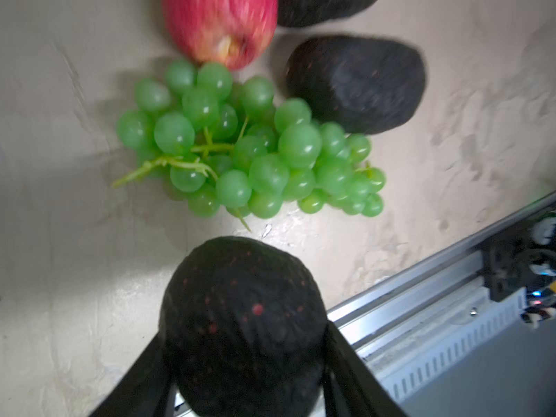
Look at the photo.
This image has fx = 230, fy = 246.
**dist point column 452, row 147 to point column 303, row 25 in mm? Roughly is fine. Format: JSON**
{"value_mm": 188}

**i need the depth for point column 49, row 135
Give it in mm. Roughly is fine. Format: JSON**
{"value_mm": 114}

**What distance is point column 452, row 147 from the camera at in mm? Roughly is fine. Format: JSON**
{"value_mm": 246}

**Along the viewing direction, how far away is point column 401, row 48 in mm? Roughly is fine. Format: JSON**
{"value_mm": 144}

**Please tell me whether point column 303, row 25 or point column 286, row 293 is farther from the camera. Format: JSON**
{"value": "point column 303, row 25"}

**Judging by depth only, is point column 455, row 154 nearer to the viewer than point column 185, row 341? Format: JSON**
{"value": false}

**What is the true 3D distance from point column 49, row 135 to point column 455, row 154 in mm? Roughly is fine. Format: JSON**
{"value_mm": 326}

